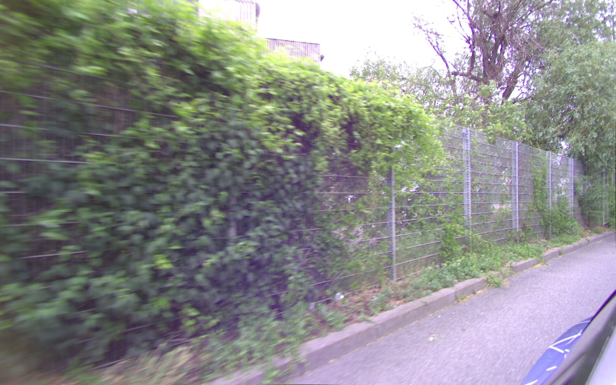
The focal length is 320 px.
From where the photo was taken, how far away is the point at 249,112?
10.1 feet

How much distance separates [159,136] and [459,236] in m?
5.58

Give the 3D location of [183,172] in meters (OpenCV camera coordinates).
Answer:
(-0.99, -0.13, 2.61)

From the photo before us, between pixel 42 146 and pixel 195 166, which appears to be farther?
pixel 195 166

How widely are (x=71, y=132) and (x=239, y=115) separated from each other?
1.23 metres

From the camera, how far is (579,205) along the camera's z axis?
36.2 ft

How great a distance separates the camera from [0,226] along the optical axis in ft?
5.90

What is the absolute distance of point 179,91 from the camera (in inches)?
108

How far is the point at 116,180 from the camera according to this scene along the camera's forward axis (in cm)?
230

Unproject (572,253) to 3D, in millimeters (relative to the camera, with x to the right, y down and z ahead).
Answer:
(6408, 1499, 7609)

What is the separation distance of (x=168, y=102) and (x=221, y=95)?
51 centimetres

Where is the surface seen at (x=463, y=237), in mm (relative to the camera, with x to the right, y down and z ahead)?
(3092, 912, 6190)

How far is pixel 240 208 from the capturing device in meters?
3.03

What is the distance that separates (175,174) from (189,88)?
737 millimetres

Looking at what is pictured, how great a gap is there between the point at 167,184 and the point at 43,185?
768 mm

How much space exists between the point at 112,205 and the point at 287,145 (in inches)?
61.0

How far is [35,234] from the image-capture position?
1.87 metres

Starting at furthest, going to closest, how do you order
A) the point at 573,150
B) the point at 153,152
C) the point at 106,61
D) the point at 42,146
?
the point at 573,150
the point at 153,152
the point at 106,61
the point at 42,146

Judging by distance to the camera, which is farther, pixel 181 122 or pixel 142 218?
pixel 181 122

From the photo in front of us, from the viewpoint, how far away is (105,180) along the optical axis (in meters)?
2.28

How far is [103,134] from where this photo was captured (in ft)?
7.56

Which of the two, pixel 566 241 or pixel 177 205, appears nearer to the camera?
pixel 177 205

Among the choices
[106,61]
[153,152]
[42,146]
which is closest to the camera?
[42,146]
